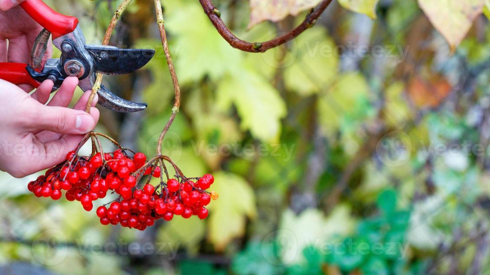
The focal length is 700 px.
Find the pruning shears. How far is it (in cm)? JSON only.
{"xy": [67, 45], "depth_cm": 57.2}
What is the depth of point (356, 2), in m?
0.533
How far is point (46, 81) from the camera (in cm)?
57.3
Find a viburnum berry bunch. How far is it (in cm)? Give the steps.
Position in the image: (126, 186)
Edge pixels: (29, 182), (216, 198)
Apparent size = sqrt((216 - 29)^2 + (198 - 182)^2) = 188 px
True size: about 14.4 cm
Distance from the camera = focal length * true size / apparent size = 700 * 14.4 / 188 = 53.6 cm
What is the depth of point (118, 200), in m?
0.541
